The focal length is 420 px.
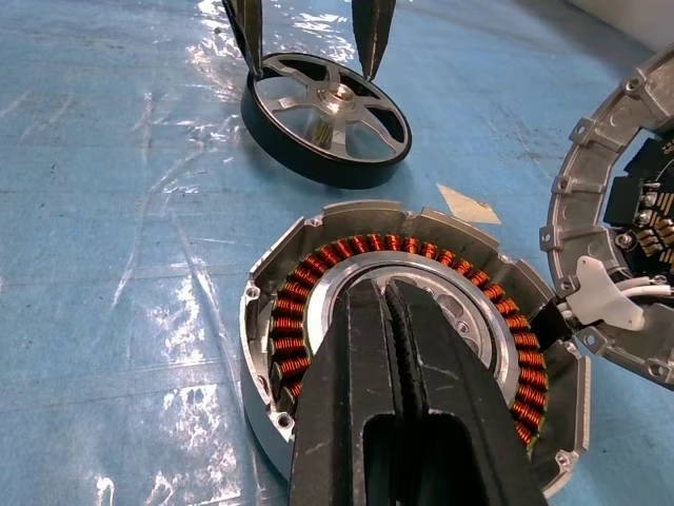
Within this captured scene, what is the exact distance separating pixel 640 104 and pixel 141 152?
19.0 cm

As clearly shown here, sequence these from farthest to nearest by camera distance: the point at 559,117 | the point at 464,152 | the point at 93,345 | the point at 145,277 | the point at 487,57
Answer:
the point at 487,57
the point at 559,117
the point at 464,152
the point at 145,277
the point at 93,345

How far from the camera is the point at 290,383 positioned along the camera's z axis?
0.098 metres

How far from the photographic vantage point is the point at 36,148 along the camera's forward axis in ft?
0.588

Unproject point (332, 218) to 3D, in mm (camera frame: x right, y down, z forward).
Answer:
(0, -12, 130)

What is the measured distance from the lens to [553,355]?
12.1 cm

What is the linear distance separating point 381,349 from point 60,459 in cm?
9.4

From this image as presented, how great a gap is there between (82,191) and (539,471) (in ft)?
0.602

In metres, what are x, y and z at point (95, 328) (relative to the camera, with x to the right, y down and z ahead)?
(-0.075, 0.023, 0.131)

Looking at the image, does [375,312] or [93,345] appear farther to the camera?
[93,345]

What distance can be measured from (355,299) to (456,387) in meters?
0.029

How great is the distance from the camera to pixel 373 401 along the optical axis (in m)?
0.060

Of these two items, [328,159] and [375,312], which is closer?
[375,312]

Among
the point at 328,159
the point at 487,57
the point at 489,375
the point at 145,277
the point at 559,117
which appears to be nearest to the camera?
the point at 489,375

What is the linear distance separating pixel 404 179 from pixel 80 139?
0.518ft

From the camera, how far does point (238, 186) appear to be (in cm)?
19.0

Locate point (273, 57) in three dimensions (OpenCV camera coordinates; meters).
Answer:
(-0.031, -0.102, 0.211)

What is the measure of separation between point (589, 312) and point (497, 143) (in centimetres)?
18.6

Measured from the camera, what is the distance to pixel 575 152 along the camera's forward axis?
127 millimetres

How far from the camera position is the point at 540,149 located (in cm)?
27.7

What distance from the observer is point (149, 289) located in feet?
0.472

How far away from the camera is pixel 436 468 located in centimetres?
6.1

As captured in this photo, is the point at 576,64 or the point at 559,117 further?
the point at 576,64
